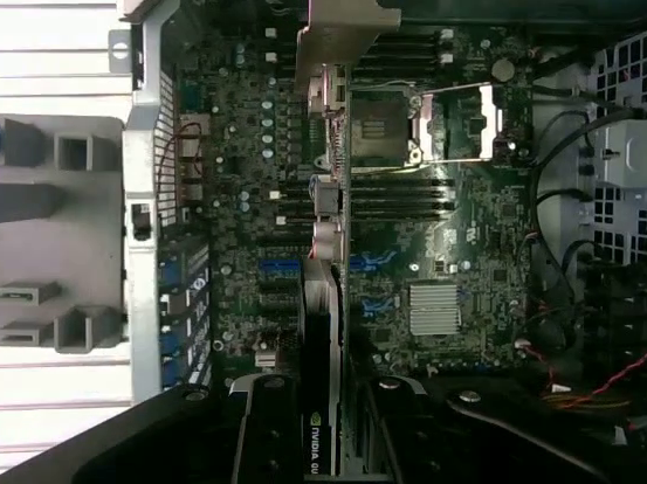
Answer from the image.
Operator: Which side of the frame, left or right, would you cut away to lose the gpu while keeping the heatsink?
Robot: left
Operator: Does the right side of the frame lie nearer to the heatsink than the left side does?
Robot: yes
Operator: To focus on the gpu instead of the heatsink, should a photographer set the lens nearer or farther?
Robot: nearer
Operator: Suppose a radar at the camera lens pinged once. Would the echo off the CPU socket arrive before the echo off the gpu?
Robot: no
